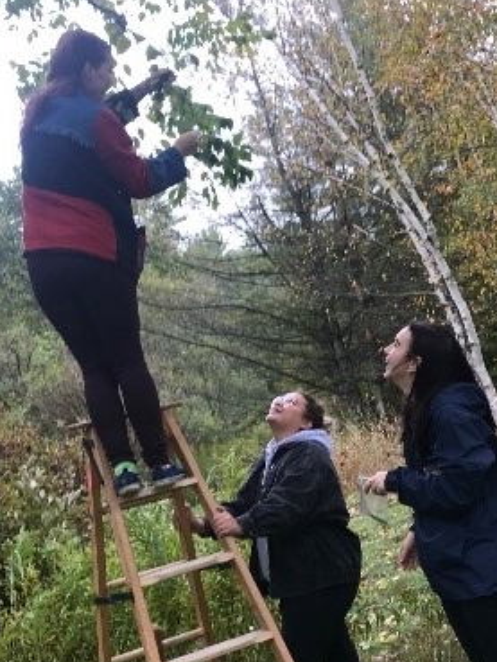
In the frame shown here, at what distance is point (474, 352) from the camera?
37.0 ft

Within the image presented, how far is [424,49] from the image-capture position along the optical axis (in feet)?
38.8

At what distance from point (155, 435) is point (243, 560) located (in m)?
0.64

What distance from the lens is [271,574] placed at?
3.59 meters

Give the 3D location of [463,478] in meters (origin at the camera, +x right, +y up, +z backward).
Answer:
(0.80, -0.55, -3.02)

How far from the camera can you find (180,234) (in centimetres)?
1997

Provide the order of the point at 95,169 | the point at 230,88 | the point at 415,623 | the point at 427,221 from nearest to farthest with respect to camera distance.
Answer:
the point at 95,169, the point at 415,623, the point at 427,221, the point at 230,88

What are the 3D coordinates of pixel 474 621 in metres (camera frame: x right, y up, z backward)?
(0.87, -1.12, -3.06)

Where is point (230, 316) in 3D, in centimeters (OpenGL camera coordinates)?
(-36, 27, -1813)

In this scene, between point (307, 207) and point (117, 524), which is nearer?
point (117, 524)

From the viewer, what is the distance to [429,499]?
9.99 feet

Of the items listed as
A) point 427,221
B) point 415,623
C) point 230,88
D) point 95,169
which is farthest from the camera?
point 230,88

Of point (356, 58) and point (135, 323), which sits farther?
point (356, 58)

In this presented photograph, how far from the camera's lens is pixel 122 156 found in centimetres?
329

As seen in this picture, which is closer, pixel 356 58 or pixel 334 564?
pixel 334 564

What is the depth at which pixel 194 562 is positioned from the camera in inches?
132

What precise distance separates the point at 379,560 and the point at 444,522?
4914 millimetres

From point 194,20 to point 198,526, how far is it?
3.00 metres

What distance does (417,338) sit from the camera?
3308 mm

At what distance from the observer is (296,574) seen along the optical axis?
3.53 m

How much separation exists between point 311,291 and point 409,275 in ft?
6.72

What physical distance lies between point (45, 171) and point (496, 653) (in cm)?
252

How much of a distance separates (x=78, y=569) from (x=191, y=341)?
11731 millimetres
